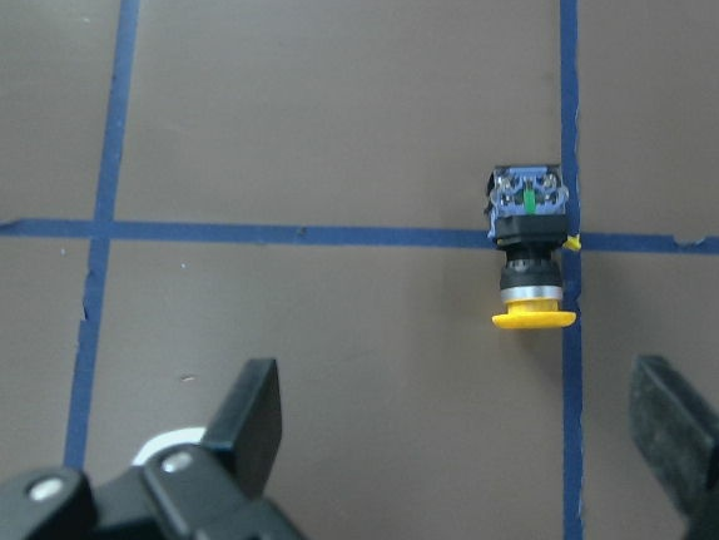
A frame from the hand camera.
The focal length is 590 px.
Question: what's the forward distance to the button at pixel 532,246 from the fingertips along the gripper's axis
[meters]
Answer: 0.122 m or so.

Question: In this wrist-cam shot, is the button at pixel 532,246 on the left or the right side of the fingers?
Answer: Right, I think.

